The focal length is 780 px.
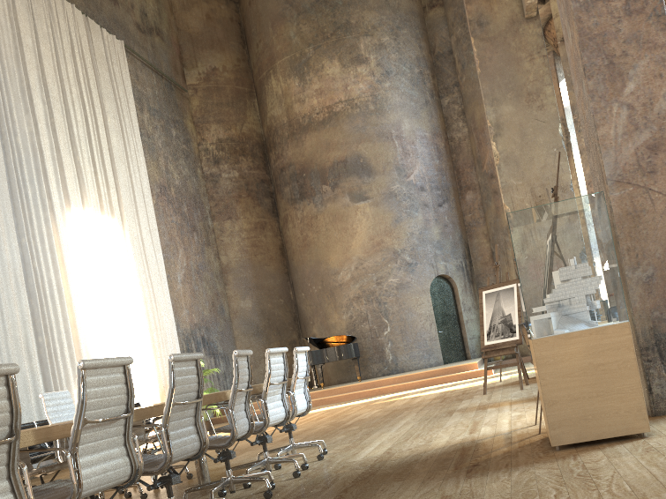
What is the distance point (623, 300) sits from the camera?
47715 millimetres

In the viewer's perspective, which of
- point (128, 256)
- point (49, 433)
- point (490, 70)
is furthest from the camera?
point (128, 256)

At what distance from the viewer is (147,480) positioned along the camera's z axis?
25.1ft

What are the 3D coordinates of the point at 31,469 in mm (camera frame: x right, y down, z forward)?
(-2267, 1641, 5619)

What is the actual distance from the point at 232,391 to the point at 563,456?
2.13 meters

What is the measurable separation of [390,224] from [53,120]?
8.87 metres

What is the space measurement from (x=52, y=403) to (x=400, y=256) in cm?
1415

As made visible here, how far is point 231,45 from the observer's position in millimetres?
22635

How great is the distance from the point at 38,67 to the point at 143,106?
462 cm

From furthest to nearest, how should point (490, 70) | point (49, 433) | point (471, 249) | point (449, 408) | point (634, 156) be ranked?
point (471, 249)
point (490, 70)
point (449, 408)
point (634, 156)
point (49, 433)

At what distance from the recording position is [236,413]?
5.23m

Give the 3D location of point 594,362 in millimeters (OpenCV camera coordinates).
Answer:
(1631, 705, 4803)

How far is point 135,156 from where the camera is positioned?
1684cm

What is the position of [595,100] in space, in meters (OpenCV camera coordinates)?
(1.91, -1.07, 5.88)

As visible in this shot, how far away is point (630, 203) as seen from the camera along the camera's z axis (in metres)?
5.75

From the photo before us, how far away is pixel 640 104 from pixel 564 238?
167 ft

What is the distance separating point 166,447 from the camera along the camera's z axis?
4.04 m

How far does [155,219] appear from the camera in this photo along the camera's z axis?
17.2m

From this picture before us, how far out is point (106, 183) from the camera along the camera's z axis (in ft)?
50.3

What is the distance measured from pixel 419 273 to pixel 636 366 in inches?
593

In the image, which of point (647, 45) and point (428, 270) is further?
point (428, 270)

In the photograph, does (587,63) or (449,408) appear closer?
(587,63)

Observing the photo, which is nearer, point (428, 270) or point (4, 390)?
point (4, 390)
